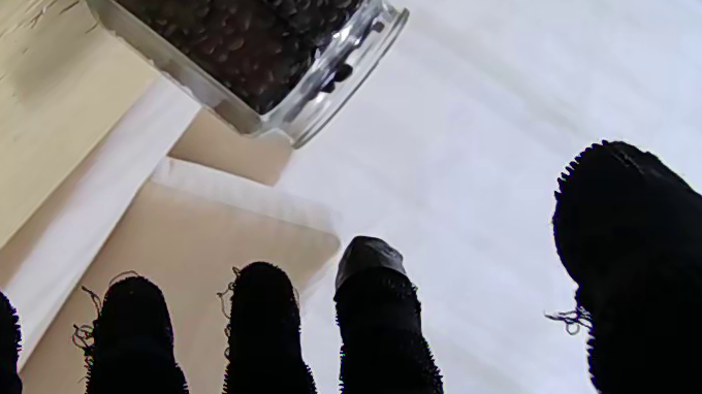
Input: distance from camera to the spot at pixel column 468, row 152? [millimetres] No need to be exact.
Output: 733
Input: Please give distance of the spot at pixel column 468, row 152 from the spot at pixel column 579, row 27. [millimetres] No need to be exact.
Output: 325
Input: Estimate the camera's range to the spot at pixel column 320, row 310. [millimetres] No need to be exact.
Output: 602
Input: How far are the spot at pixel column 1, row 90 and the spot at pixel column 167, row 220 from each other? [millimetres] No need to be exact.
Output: 318
